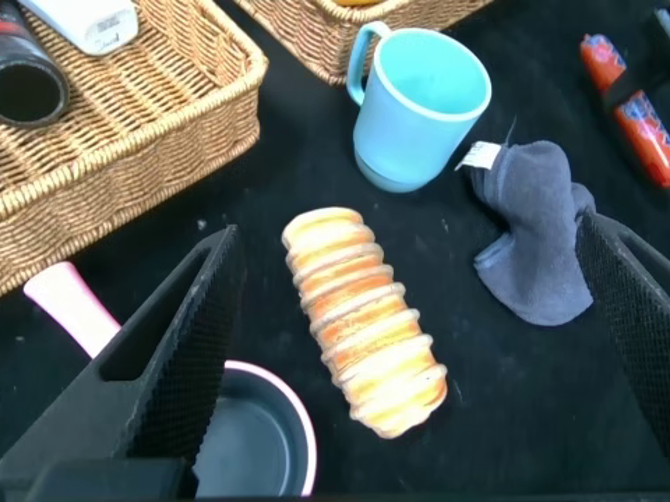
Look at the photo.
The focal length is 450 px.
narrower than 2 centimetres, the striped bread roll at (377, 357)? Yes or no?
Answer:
No
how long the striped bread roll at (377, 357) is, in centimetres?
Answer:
It comes to about 14.1 centimetres.
